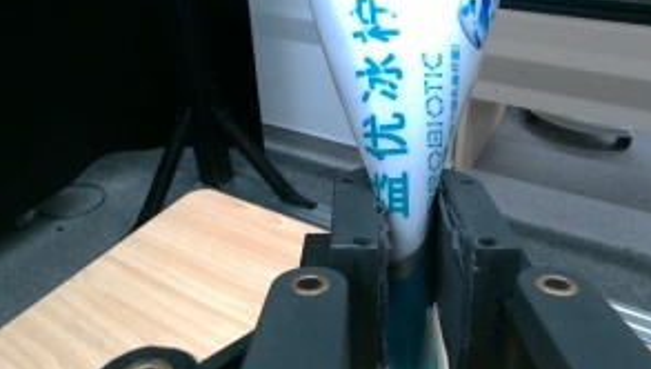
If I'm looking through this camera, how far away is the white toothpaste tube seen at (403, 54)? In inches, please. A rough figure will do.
3
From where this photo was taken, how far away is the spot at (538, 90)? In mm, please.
1221
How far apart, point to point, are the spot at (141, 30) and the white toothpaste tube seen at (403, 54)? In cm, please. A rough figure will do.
155
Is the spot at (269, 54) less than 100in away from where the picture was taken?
yes
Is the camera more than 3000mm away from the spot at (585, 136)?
no
